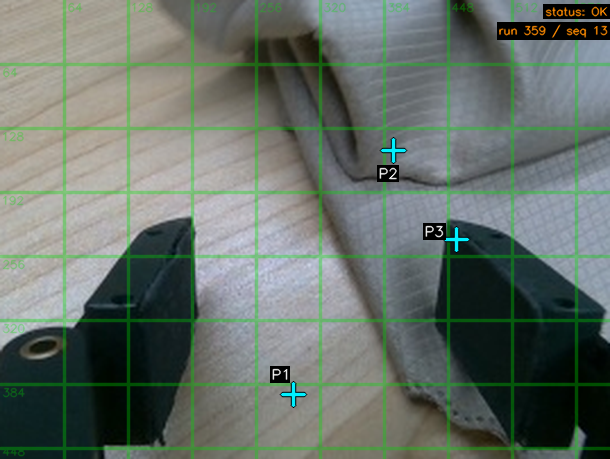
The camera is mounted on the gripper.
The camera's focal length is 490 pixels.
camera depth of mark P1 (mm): 100
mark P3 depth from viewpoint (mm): 87
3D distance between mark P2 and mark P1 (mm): 55
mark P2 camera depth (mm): 107
